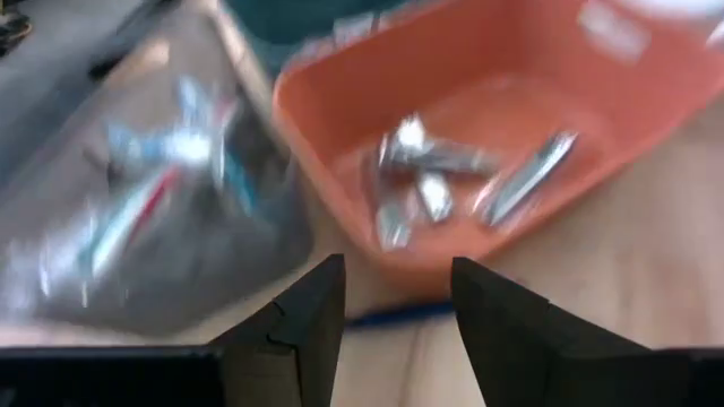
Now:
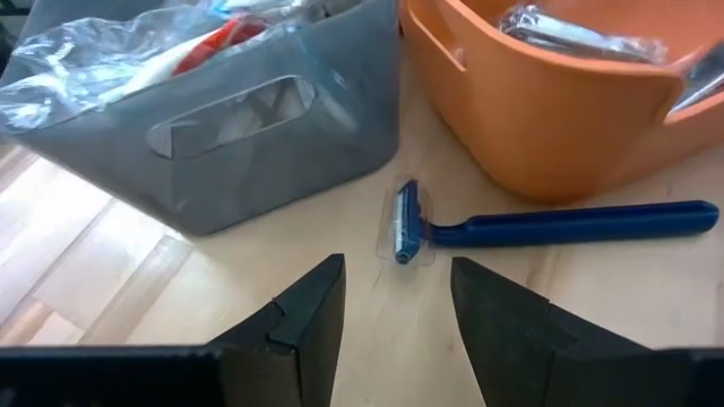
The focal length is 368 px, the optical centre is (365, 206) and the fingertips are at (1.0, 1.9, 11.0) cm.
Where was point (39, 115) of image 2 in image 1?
[27, 298]
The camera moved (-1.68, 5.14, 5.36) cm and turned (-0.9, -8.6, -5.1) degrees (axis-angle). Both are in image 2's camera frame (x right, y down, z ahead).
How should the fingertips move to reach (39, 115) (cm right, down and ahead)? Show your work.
In image 1: (27, 298)
Lens distortion: small
Corrected for the turn = (27, 298) rotated by (0.9, 8.6, 5.1) degrees = (112, 257)
Parallax in y = 257 - 115 = 142 px
Pixels from centre = 257 - 206 = 51 px
Depth = (focal length * move down - pixels from centre * move ahead) / parallax = (368 * 5.14 - 51 * 5.36) / 142 = (1891.52 - 273.36) / 142 = 1618.16 / 142 = 11.4 cm
Right of the camera: about -10.3 cm
Down from the camera: about -2.9 cm
Offset = (right, down, depth) - fingertips = (-10.3, -2.9, 11.4) - (1.0, 1.9, 11.0) = (-11.3, -4.8, 0.4) cm
Between the fingers? no
